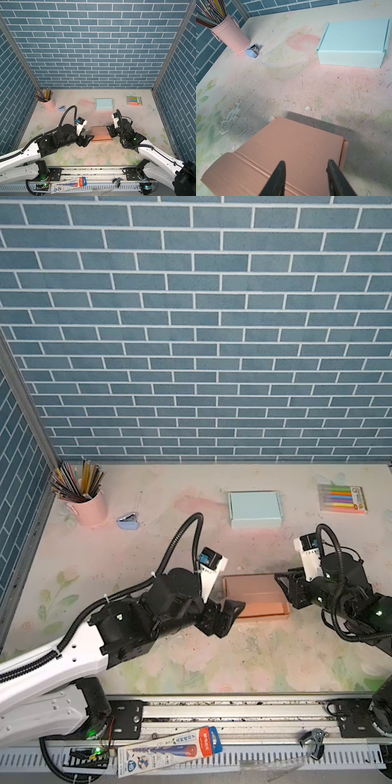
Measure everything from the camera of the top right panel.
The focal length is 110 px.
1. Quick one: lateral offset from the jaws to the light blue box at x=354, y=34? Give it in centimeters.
Right: 12.4 cm.
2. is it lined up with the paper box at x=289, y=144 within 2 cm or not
No.
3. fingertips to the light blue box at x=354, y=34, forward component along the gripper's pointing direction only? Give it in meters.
0.248 m.
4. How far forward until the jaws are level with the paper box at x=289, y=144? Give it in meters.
0.071 m.
